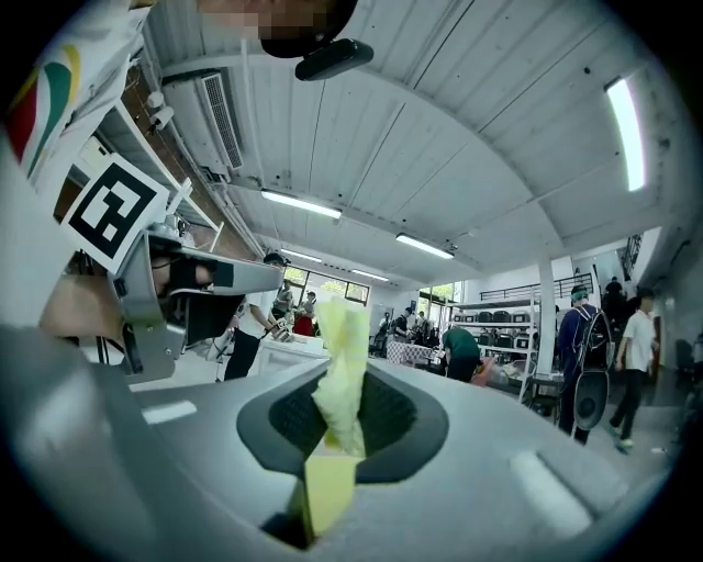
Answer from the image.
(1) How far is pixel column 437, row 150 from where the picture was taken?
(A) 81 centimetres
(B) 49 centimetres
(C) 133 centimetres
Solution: (C)
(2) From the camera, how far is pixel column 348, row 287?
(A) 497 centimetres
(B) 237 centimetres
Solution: (A)
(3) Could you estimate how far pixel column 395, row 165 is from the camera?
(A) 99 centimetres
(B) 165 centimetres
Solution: (B)
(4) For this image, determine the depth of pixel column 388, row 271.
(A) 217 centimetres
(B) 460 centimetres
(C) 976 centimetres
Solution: (B)
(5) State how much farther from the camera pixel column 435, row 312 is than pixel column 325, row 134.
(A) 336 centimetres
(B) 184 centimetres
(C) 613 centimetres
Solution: (A)
